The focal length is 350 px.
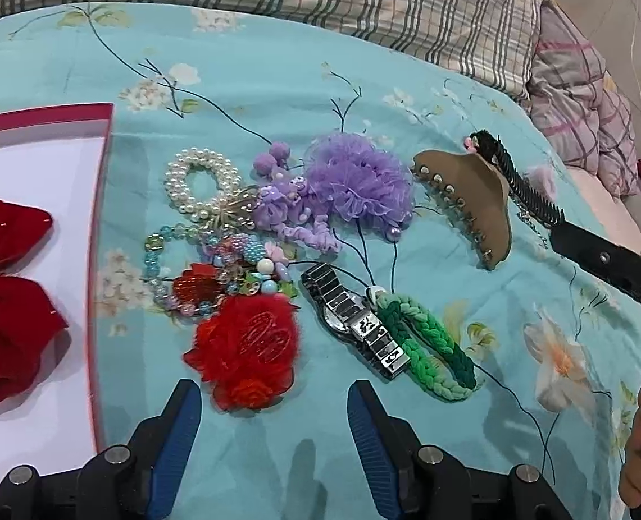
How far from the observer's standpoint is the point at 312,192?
0.23 meters

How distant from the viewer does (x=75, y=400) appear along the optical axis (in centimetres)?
12.1

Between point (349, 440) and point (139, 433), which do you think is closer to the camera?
point (139, 433)

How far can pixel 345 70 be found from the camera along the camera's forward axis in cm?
34.6

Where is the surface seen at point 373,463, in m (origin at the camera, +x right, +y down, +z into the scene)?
(0.016, 0.055, 0.083)

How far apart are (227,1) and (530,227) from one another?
42.9cm

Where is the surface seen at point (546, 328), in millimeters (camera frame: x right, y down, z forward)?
(195, 51, 246)

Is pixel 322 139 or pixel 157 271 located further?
pixel 322 139

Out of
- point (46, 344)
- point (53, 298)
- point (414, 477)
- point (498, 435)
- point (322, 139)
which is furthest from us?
point (322, 139)

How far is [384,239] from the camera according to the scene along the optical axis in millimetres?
243

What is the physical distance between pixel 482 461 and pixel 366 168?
201mm

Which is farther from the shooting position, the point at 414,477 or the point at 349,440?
the point at 349,440

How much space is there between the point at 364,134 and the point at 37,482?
320 mm

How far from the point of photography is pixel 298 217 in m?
0.23

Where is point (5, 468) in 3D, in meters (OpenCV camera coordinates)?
(-0.140, 0.091, 0.085)

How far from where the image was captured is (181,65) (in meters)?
0.27

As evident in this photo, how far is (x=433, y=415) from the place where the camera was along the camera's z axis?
0.18m

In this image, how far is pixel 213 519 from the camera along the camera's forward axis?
0.12 m

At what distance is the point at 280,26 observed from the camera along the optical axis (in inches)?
13.83

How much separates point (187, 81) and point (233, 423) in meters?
0.28

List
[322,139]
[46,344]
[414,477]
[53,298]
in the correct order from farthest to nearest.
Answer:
[322,139] > [53,298] > [46,344] > [414,477]

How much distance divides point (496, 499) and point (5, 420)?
193 millimetres

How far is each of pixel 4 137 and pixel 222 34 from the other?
0.785 ft
